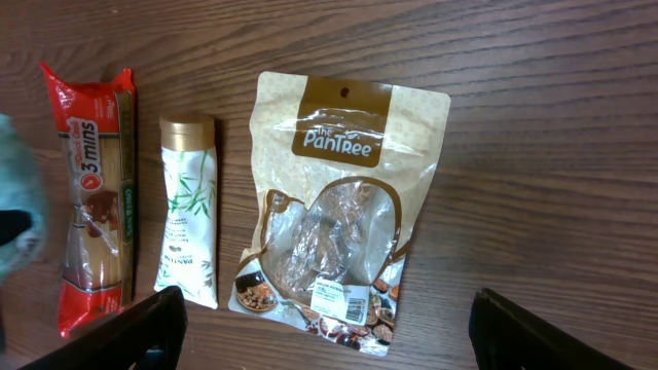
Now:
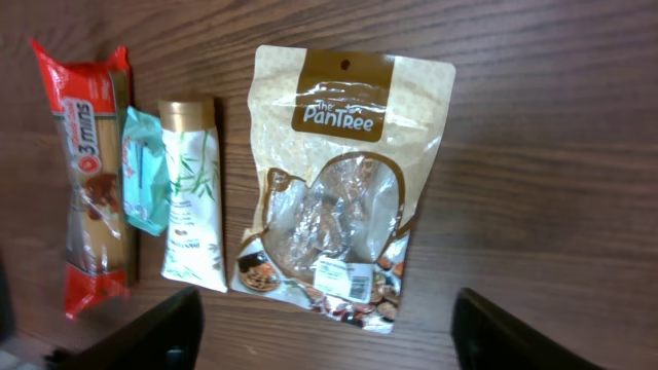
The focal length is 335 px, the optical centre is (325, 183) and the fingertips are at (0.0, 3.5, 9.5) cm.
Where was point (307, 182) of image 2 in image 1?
[306, 204]
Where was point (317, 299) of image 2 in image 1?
[313, 320]
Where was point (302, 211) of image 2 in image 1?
[300, 232]
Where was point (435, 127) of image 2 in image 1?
[431, 154]
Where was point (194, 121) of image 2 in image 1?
[195, 141]
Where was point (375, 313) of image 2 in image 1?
[371, 336]
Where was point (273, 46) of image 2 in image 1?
[276, 73]
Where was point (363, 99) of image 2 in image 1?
[361, 125]
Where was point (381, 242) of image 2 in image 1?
[378, 264]
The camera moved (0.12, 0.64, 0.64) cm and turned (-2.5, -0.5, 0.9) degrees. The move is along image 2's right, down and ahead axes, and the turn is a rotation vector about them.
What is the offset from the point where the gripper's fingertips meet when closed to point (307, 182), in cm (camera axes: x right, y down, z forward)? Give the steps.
Same point in image 1: (306, 204)
Lens distortion: small
Corrected for the turn = (306, 204) rotated by (2.5, 0.5, -0.9) degrees = (309, 190)
Disparity in y = 190 − 182 = 8 px, too small to triangulate
Estimated depth ≈ 28.0 cm
Right of the camera = (x − centre x) × depth ÷ focal length = (307 − 325) × 28.0 ÷ 335 = -1.5 cm
Down from the camera = (y − centre y) × depth ÷ focal length = (182 − 183) × 28.0 ÷ 335 = -0.1 cm
Offset = (right, down, depth) − fingertips = (-1.5, -0.1, 28.0) − (0.0, 3.5, 9.5) = (-1.5, -3.6, 18.5) cm
Between the fingers? no
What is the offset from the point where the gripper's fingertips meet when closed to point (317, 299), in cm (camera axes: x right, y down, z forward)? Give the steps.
Same point in image 1: (313, 320)
Lens distortion: small
Corrected for the turn = (313, 320) rotated by (2.5, 0.5, -0.9) degrees = (318, 303)
Disparity in y = 303 − 299 = 4 px, too small to triangulate
Estimated depth ≈ 30.4 cm
Right of the camera = (x − centre x) × depth ÷ focal length = (317 − 325) × 30.4 ÷ 335 = -0.7 cm
Down from the camera = (y − centre y) × depth ÷ focal length = (299 − 183) × 30.4 ÷ 335 = 10.5 cm
Offset = (right, down, depth) − fingertips = (-0.7, 10.5, 30.4) − (0.0, 3.5, 9.5) = (-0.7, 7.0, 20.9) cm
Between the fingers? no
